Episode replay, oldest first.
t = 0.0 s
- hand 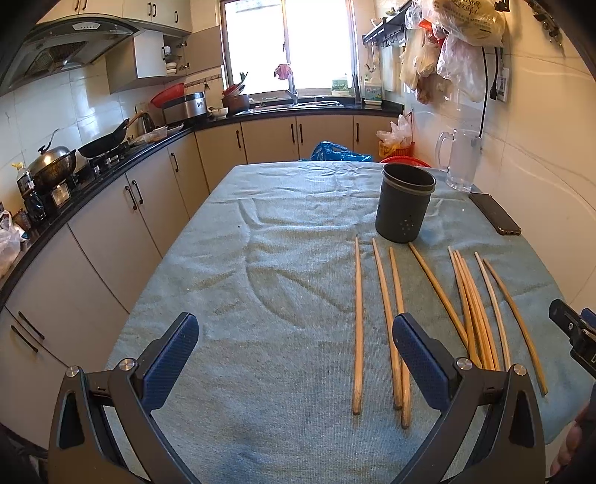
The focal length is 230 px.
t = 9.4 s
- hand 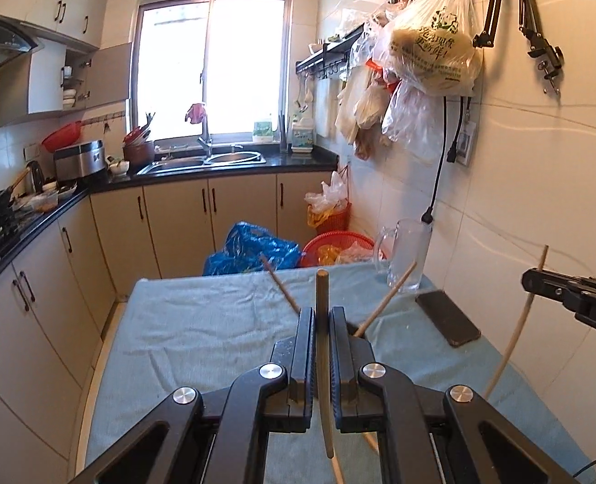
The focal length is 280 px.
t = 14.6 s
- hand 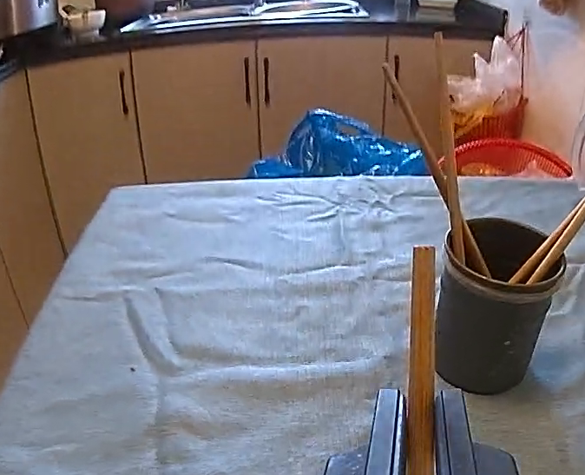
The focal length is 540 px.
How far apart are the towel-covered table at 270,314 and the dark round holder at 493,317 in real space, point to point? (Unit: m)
0.2m

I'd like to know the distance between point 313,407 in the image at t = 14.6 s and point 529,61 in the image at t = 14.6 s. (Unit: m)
1.2m

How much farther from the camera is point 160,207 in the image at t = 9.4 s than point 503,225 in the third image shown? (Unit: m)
1.0m

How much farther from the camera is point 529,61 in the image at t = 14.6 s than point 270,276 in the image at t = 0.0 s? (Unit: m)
1.0m

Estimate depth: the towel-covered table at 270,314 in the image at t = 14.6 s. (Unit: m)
0.4m

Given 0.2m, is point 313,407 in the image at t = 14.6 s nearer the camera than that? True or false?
false

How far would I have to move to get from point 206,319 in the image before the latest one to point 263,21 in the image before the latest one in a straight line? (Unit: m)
2.1m

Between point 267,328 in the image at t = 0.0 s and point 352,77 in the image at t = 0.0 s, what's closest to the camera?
point 267,328 in the image at t = 0.0 s

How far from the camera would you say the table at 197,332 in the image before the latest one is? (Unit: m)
0.5m

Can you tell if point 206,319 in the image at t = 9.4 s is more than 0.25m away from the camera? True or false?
true

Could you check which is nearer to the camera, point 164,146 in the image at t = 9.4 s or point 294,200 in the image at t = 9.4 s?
point 294,200 in the image at t = 9.4 s

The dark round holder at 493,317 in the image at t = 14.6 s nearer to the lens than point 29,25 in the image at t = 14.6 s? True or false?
true

